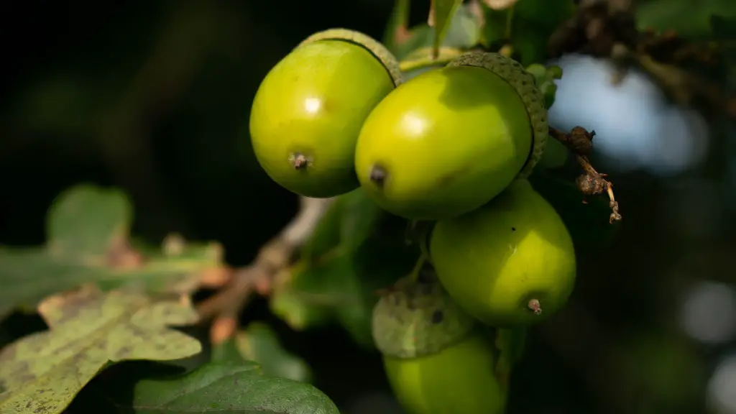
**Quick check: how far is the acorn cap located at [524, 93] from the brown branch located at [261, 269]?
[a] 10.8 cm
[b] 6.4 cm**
b

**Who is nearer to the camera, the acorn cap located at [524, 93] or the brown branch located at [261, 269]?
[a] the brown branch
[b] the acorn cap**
b

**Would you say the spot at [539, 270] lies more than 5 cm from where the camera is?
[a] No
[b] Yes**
b

